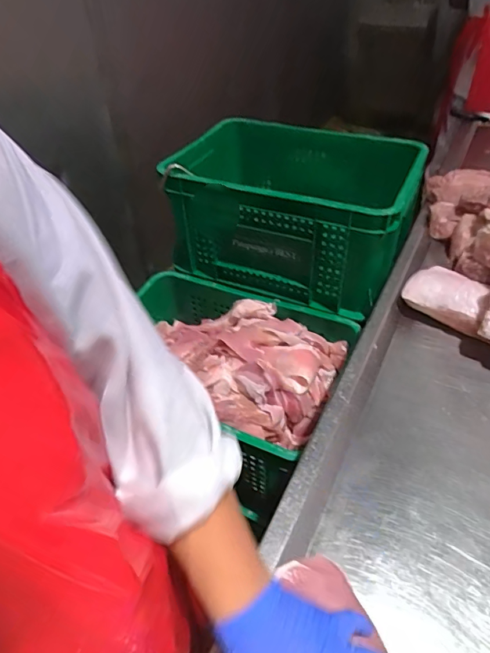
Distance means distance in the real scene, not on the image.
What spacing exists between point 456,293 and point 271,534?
1.880 feet

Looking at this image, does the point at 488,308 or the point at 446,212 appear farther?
the point at 446,212

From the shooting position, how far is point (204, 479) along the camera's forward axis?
0.350m

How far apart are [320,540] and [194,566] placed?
234 millimetres

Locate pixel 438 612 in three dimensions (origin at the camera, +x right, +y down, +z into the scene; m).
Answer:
(0.213, 0.316, 0.487)

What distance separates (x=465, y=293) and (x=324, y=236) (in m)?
0.287

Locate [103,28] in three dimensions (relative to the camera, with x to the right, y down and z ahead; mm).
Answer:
(-310, -654, 966)

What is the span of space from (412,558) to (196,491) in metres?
0.335

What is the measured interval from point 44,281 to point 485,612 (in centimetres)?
56.3

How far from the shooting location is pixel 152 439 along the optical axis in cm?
34.3

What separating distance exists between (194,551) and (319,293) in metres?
0.722

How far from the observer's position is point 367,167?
1.134 m

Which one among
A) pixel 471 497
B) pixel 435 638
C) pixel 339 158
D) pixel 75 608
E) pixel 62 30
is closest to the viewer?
pixel 75 608

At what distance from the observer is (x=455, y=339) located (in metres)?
0.827

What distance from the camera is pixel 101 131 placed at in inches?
43.49

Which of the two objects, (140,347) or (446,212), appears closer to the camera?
(140,347)

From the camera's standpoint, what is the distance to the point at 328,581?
0.473m

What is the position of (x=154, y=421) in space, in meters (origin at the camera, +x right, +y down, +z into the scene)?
(-0.070, 0.073, 0.339)

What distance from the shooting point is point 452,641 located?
0.467m

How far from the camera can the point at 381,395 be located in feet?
2.333

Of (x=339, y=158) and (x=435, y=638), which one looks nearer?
(x=435, y=638)

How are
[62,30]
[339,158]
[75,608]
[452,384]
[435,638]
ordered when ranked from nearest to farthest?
[75,608] → [435,638] → [452,384] → [62,30] → [339,158]

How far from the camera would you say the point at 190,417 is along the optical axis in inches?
13.83
